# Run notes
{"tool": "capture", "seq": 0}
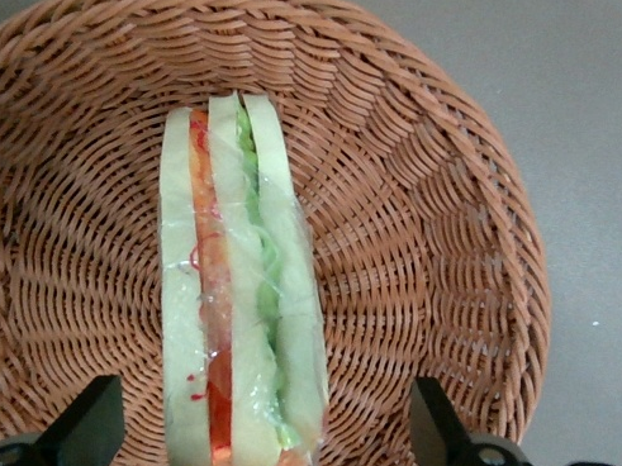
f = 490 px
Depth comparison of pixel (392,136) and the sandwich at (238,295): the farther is pixel (392,136).
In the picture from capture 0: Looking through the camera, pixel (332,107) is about 22.4 cm away.
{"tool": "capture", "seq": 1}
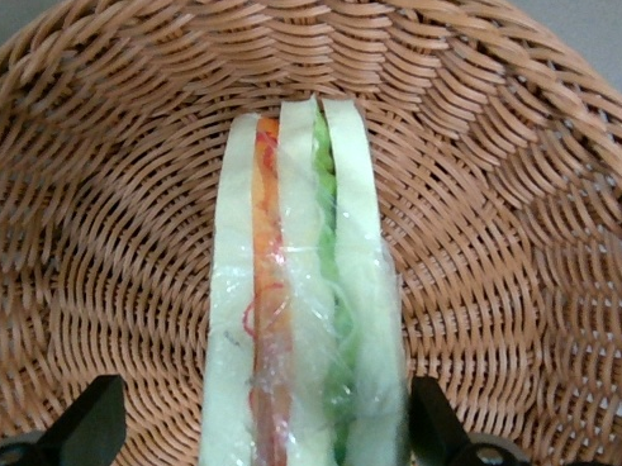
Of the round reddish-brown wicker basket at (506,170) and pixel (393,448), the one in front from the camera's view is pixel (393,448).
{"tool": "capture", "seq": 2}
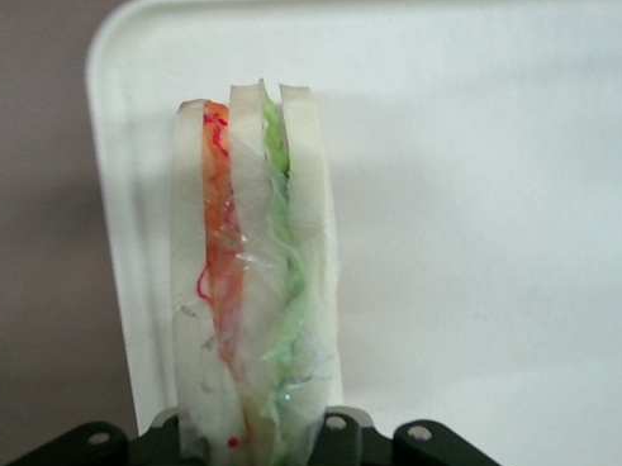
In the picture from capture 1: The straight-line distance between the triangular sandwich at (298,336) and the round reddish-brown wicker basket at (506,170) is 10.7 cm.
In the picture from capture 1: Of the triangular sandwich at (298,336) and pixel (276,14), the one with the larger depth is pixel (276,14).
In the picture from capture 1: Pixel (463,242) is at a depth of 19.6 cm.
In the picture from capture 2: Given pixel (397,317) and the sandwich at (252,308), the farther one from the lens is pixel (397,317).
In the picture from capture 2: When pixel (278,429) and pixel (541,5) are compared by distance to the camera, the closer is pixel (278,429).
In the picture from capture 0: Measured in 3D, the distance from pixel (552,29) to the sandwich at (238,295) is 20.3 cm.
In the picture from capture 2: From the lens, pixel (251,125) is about 11.7 cm away.
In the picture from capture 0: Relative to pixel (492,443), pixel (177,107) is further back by 11.7 cm.
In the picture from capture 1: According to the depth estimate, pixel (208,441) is 12.7 cm from the camera.
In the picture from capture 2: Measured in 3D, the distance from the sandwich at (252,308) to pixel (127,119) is 14.2 cm.
